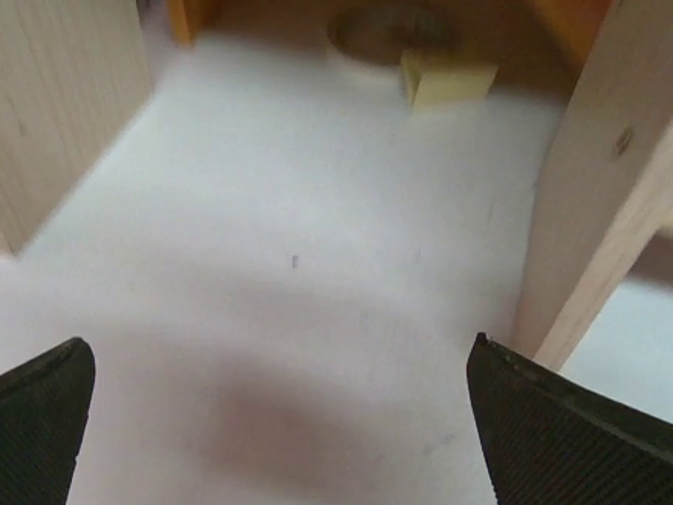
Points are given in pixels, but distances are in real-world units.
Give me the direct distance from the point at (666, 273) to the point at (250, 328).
20.7 centimeters

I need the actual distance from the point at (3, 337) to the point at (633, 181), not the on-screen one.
25.4 centimeters

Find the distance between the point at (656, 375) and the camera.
27.0 centimeters

